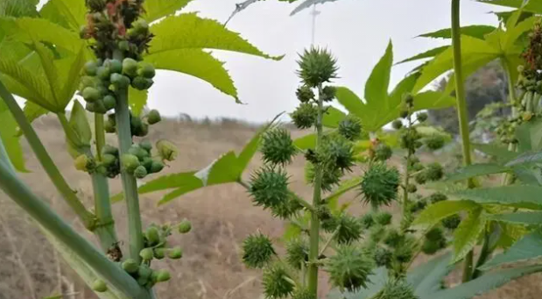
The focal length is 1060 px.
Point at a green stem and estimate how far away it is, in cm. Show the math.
Pixel: (129, 177)
Opposite edges: (120, 91), (137, 261)
Size in the image = sqrt((137 - 120)^2 + (261 - 91)^2) = 171 px
True size: about 8.3 cm
Depth = focal length * true size / size in the image = 1060 * 8.3 / 171 = 51.5 cm
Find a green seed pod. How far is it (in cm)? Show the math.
Pixel: (349, 268)
Opposite edges: (332, 284), (365, 253)
Size in the image = sqrt((365 - 332)^2 + (284 - 253)^2) = 45 px
True size: about 2.4 cm
Depth = focal length * true size / size in the image = 1060 * 2.4 / 45 = 56.5 cm
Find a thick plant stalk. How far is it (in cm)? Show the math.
Pixel: (313, 215)
Opposite edges: (315, 297), (320, 85)
Size in the image = sqrt((320 - 315)^2 + (297 - 85)^2) = 212 px
True size: about 11.8 cm
Depth = focal length * true size / size in the image = 1060 * 11.8 / 212 = 59.0 cm
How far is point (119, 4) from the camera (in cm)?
50.4
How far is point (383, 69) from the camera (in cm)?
80.4
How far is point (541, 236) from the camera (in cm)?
60.5
